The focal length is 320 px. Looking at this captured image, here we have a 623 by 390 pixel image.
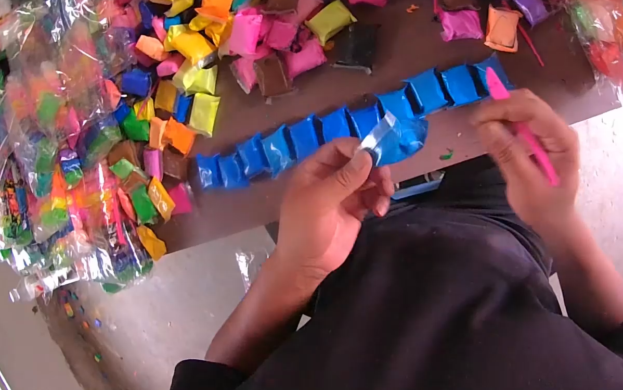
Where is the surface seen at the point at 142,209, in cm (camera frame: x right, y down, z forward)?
(-31.2, 2.9, 52.9)

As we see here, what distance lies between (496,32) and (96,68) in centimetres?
62.8

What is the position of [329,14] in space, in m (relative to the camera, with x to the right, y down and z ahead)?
(0.018, -0.243, 0.384)

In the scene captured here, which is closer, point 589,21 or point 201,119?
point 589,21

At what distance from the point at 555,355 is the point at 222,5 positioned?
0.547 m

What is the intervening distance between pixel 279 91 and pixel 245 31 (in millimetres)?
102

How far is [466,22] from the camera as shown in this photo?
1.076 feet

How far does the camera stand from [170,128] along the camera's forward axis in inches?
19.47

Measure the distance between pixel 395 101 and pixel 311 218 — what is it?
0.200 meters

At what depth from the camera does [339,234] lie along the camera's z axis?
0.998ft

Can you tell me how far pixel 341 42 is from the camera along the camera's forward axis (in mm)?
395

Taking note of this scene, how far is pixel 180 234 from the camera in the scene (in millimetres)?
546

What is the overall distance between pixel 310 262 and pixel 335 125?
0.625 feet

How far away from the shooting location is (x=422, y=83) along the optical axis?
1.193 feet

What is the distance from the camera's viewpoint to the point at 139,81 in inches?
18.42

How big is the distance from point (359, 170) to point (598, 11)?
365mm

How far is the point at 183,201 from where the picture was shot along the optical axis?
524mm

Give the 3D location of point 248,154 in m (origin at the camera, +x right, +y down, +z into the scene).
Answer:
(-0.090, -0.057, 0.451)

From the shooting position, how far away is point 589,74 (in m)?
0.300
